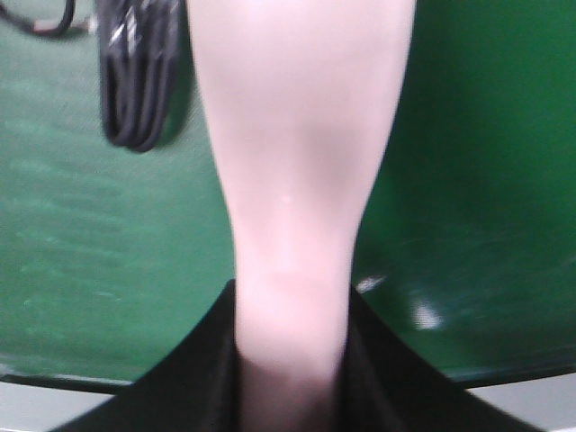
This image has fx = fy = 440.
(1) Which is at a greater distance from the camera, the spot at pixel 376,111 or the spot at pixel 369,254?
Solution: Of the spot at pixel 376,111 and the spot at pixel 369,254, the one farther from the camera is the spot at pixel 369,254.
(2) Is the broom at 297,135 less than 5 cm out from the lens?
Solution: No.
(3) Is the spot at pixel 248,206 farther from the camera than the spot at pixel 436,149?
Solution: No.
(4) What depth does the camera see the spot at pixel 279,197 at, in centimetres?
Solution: The camera depth at the spot at pixel 279,197 is 9.0 cm.
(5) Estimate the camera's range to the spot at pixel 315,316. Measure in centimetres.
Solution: The spot at pixel 315,316 has a depth from the camera of 9.2 cm.
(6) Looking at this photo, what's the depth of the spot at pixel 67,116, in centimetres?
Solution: The estimated depth of the spot at pixel 67,116 from the camera is 20.9 cm.
